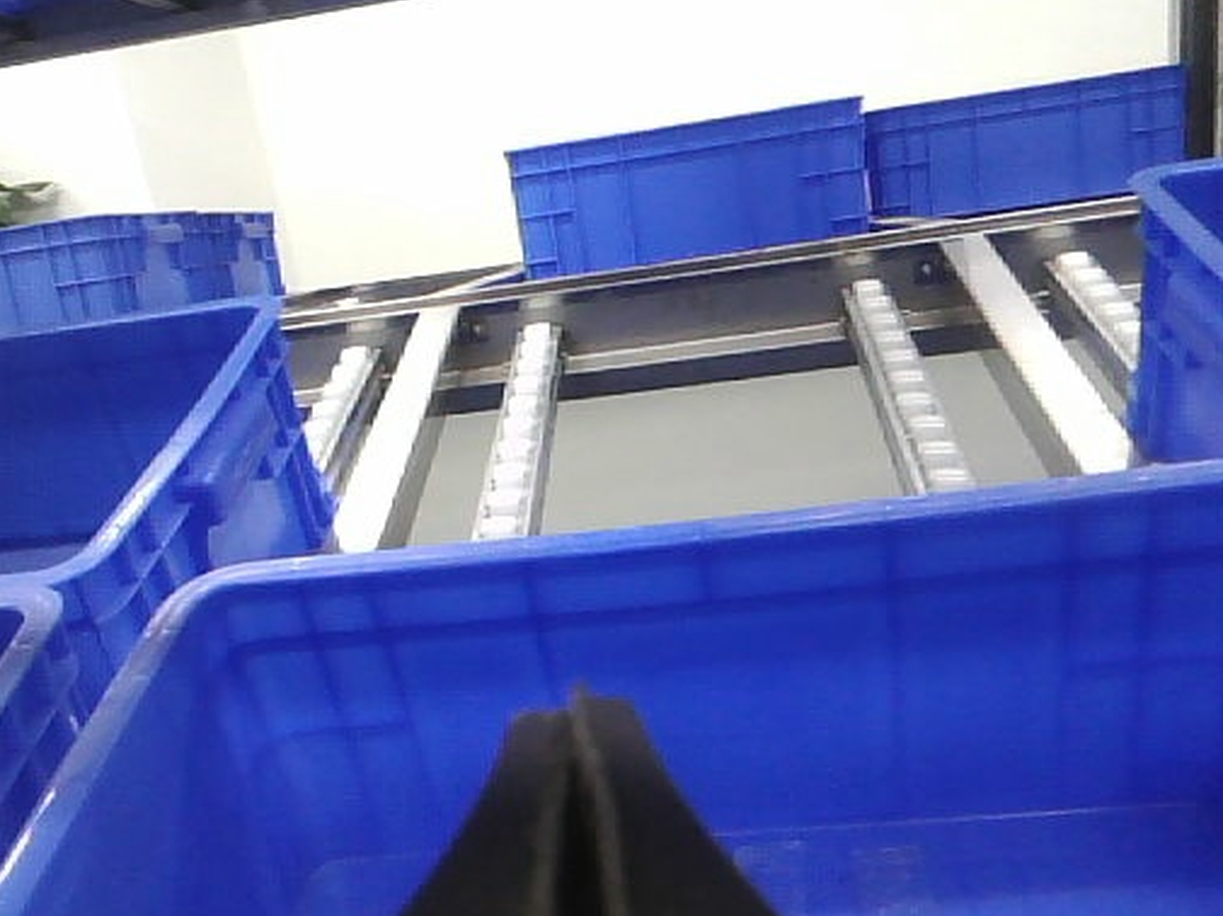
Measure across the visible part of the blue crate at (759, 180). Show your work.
Real span ~ 42.5 cm
Edges: (518, 215), (863, 164)
Apparent span = sqrt((863 - 518)**2 + (215 - 164)**2) = 349 px
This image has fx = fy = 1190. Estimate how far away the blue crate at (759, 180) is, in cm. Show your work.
Distance from the camera = focal length * real span / apparent span = 1190 * 42.5 / 349 = 144.9 cm
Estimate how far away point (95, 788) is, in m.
0.394
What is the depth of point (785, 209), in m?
1.466
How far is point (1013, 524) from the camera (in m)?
0.445
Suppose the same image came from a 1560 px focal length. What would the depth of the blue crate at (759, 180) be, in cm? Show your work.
Distance from the camera = focal length * real span / apparent span = 1560 * 42.5 / 349 = 190.0 cm
